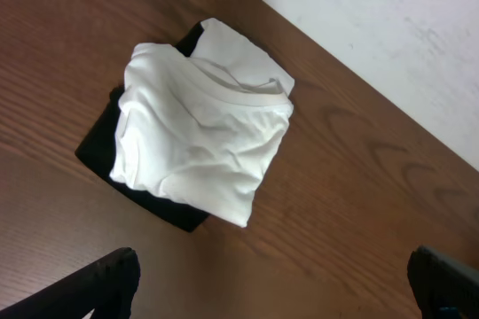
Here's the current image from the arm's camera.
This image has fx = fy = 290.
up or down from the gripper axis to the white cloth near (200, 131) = down
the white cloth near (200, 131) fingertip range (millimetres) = 248
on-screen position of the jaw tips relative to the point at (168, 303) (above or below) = above
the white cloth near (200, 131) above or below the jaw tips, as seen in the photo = above
